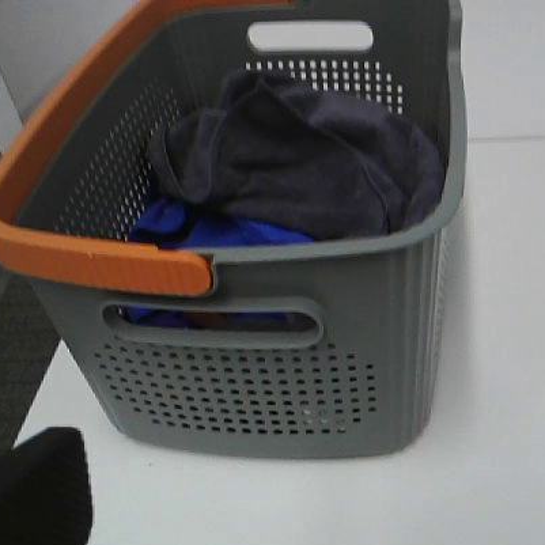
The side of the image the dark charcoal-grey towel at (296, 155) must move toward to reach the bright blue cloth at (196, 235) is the left.
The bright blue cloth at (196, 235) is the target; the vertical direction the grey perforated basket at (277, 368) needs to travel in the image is up.
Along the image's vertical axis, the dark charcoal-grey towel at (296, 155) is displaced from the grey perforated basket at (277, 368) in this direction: up.
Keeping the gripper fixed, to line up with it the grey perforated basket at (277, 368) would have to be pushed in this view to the right.
